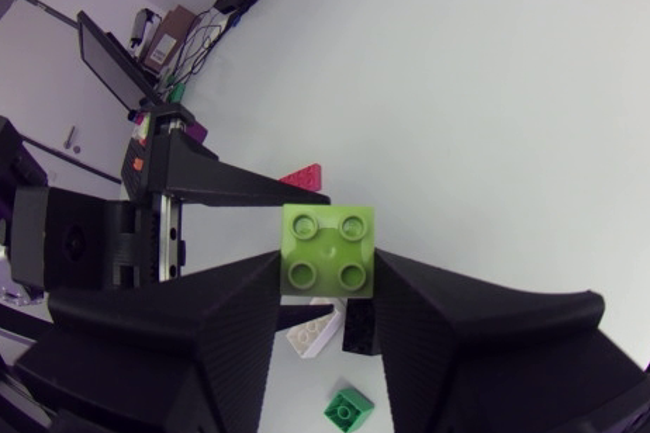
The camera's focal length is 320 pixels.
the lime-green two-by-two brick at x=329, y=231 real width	31 mm
